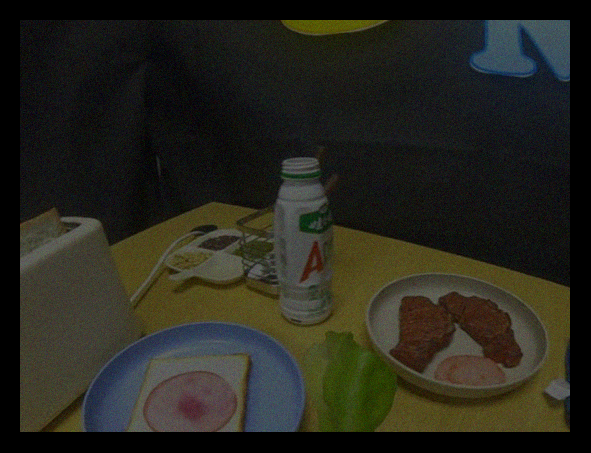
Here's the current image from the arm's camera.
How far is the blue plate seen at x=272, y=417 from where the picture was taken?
24.4 centimetres
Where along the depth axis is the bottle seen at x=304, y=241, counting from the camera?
36.0 centimetres
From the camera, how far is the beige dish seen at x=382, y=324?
36.9 centimetres
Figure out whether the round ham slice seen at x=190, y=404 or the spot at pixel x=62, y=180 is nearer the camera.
the round ham slice seen at x=190, y=404
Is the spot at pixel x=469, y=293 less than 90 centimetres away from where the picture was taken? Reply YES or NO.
YES
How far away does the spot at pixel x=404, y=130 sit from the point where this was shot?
60.2 centimetres
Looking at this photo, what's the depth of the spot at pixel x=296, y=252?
36.6 centimetres
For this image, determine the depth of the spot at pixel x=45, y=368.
24.0 centimetres
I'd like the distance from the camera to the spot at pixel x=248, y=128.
78.6 centimetres
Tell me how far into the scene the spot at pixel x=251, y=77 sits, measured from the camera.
73.1 centimetres
